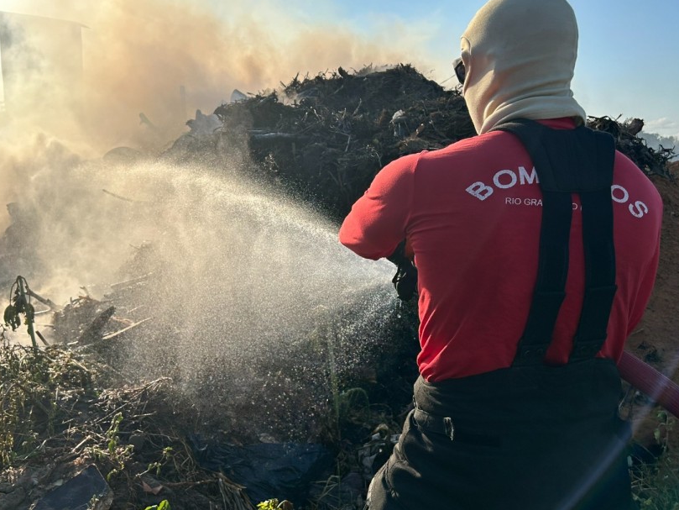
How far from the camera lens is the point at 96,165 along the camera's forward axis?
12.0 m

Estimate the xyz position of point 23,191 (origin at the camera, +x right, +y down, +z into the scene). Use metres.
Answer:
(-7.01, -1.40, 12.52)

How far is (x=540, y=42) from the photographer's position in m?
1.86

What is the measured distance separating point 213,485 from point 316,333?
4.94 feet

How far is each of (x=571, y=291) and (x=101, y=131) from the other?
1923 cm

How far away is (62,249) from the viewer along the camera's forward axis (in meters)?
10.6

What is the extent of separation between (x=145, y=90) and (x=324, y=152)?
15030mm

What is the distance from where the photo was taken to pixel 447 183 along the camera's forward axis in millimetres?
1683

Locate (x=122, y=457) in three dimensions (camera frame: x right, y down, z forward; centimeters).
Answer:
(-129, 120, 338)

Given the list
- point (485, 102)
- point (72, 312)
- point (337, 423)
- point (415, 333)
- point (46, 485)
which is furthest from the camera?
point (72, 312)

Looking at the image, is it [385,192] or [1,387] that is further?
[1,387]

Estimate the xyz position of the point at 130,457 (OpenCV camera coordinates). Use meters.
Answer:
(-1.27, 1.22, 3.44)

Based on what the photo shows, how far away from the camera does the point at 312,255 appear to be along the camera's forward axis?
563 centimetres

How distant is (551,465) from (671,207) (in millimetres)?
4380

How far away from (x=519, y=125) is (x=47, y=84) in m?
20.5

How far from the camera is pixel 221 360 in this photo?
4414mm

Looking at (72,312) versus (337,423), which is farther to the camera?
(72,312)

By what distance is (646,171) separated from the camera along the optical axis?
560 cm

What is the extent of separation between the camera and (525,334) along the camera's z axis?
1.67m

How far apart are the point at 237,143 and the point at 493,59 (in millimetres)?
6043

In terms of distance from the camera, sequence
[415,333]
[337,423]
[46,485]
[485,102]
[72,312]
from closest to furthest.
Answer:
[485,102]
[46,485]
[337,423]
[415,333]
[72,312]

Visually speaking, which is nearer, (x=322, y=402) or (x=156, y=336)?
(x=322, y=402)

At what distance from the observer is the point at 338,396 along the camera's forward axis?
3973 mm
